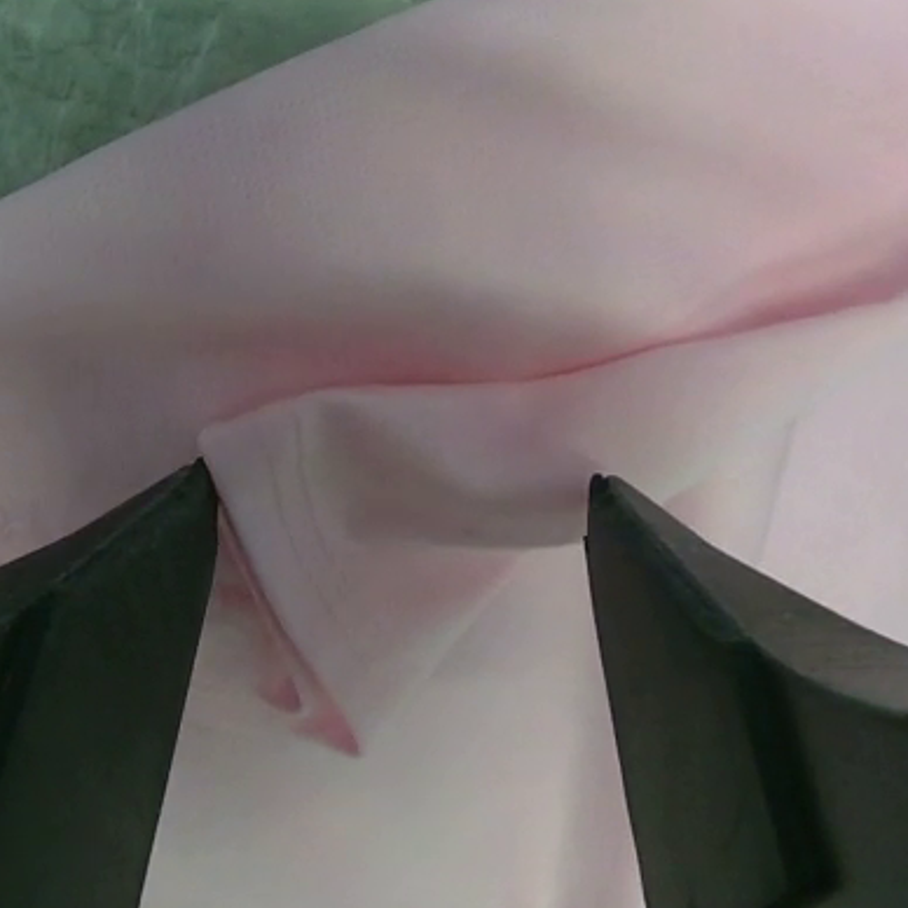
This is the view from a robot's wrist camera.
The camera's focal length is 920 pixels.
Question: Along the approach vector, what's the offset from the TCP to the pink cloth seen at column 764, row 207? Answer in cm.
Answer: In the gripper's forward direction, the gap from the tips to the pink cloth seen at column 764, row 207 measures 6.3 centimeters.

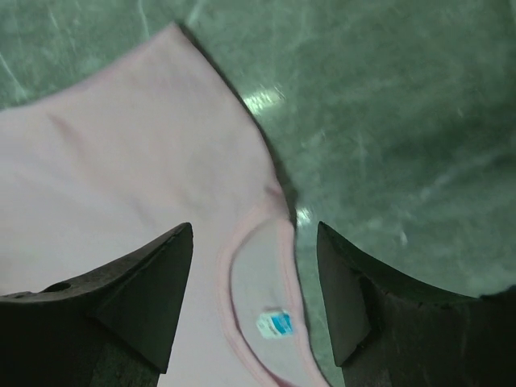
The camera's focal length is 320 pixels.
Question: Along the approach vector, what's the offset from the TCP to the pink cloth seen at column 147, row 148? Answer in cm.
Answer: In the gripper's forward direction, the gap from the tips to the pink cloth seen at column 147, row 148 measures 9.3 centimeters.

